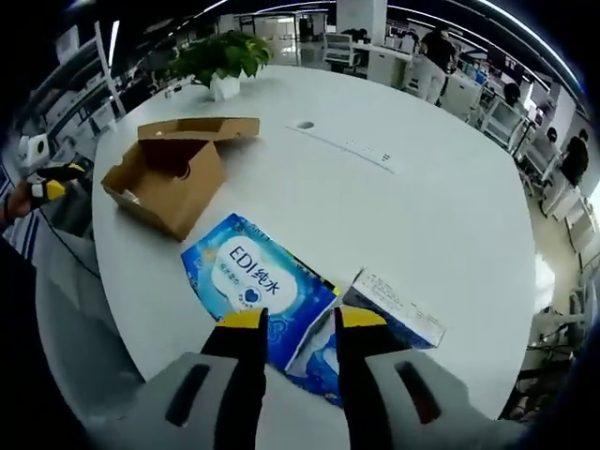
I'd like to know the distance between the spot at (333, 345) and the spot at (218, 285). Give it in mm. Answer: approx 137 mm
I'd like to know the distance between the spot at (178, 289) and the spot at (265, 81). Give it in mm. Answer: approx 914 mm
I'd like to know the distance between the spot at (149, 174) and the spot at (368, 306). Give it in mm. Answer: approx 549 mm
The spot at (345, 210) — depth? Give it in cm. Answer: Close to 30.5 cm.
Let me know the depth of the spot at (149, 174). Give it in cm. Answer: It's 39.3 cm away.
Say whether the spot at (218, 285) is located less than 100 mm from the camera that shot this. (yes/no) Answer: No
